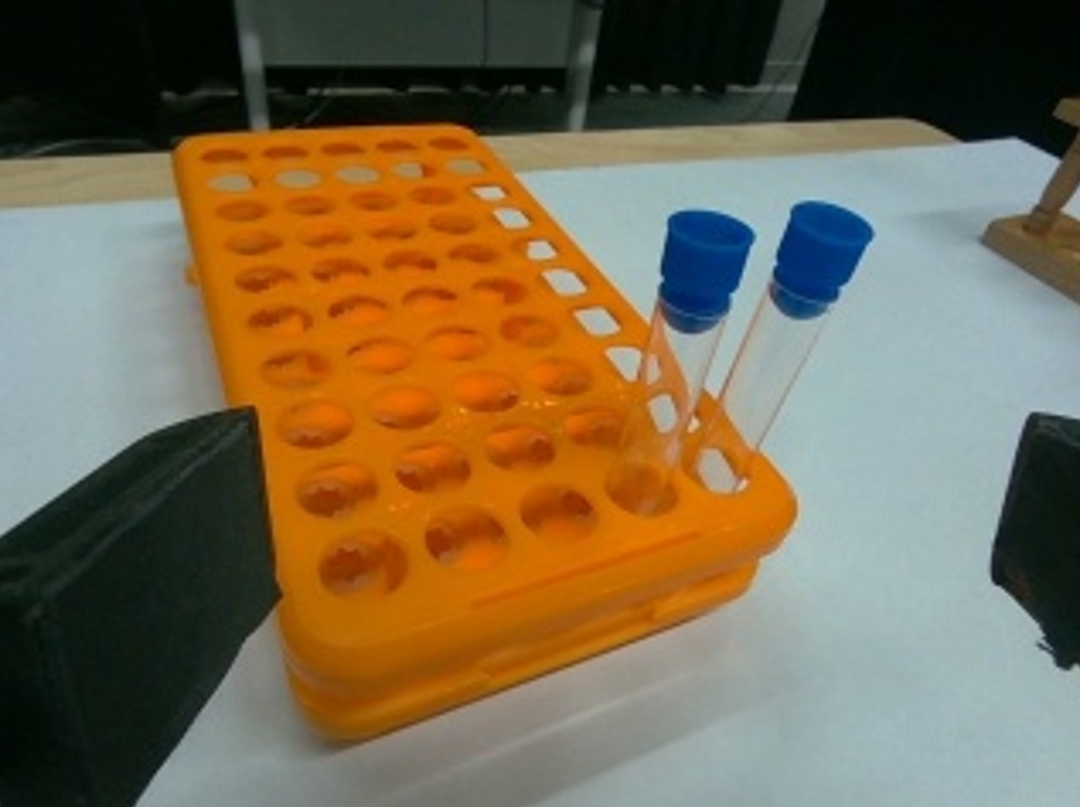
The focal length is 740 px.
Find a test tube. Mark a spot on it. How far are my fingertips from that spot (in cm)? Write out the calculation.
Where the fingertips would meet: at (625, 458), depth ≈ 11.4 cm
Test tube: at (710, 240), depth ≈ 14.2 cm
Ahead = object depth - fingertip depth = 14.2 - 11.4 = 2.8 cm
Right of the fingertips ≈ 1.9 cm
Down from the fingertips ≈ -4.0 cm
Distance = √(ahead² + right² + down²) = √(2.8² + 1.9² + (-4.0)²) = 5.2 cm
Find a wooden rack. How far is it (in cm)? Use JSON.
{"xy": [1071, 257], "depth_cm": 41.1}
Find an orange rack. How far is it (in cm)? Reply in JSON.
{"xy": [427, 335], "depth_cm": 21.5}
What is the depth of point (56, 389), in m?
0.243
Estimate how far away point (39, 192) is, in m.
0.360
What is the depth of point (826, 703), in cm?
19.9
